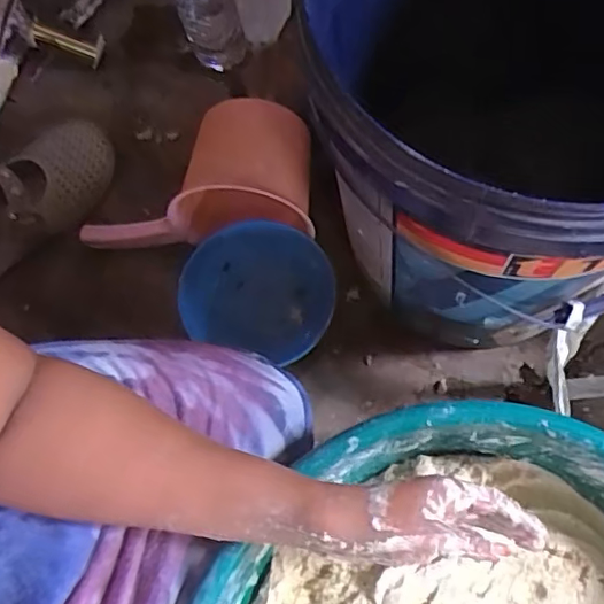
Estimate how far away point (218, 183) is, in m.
0.589
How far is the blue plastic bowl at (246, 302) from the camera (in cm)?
67.9
